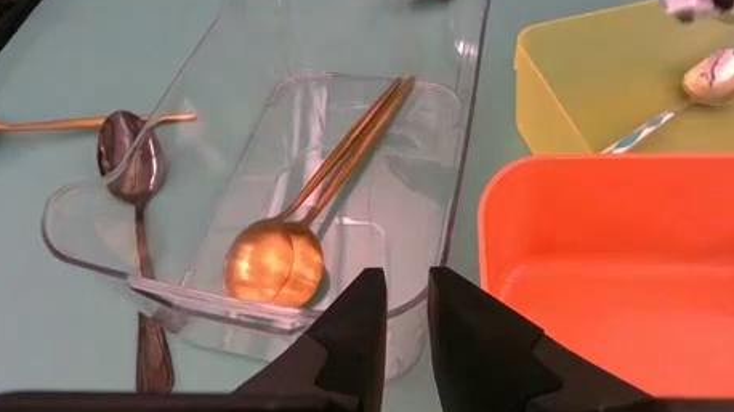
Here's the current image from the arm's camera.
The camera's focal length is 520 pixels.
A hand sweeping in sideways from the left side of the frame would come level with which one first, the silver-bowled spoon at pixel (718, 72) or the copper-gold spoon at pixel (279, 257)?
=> the copper-gold spoon
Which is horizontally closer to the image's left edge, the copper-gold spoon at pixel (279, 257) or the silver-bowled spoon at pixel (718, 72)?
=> the copper-gold spoon
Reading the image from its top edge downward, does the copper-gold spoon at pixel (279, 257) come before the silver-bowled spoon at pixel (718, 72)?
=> no
